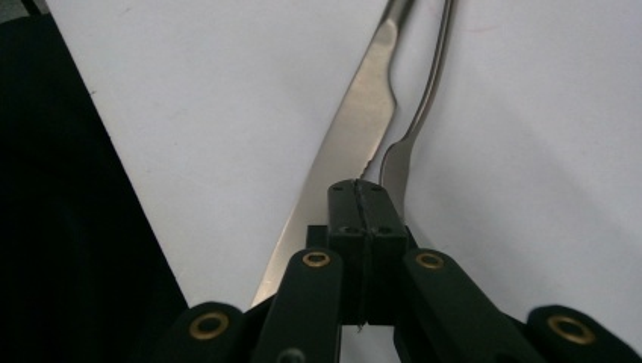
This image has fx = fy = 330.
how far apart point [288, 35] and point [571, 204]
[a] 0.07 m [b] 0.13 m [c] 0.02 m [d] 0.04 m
[b] 0.13 m
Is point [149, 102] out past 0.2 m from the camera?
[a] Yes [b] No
[b] No
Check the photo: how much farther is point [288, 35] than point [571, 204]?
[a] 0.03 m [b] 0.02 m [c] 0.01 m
[a] 0.03 m
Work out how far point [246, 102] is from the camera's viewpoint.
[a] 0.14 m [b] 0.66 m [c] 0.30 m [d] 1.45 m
[a] 0.14 m
